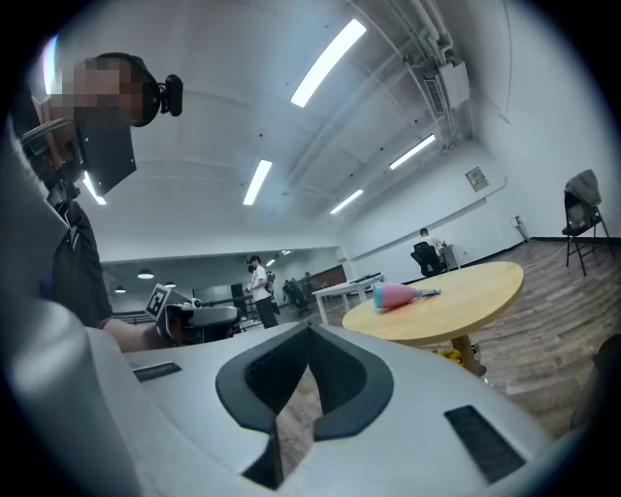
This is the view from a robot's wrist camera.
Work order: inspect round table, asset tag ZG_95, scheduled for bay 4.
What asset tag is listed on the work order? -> ZG_95
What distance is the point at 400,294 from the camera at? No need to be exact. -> It's roughly 0.4 m from the lens.
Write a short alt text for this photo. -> A fisheye view past a gripper's dark jaws toward a round wooden table with a pink and blue object on it in a large white room.
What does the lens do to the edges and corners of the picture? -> Fisheye distortion with dark, rounded corners.
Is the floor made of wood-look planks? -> Yes, it is.
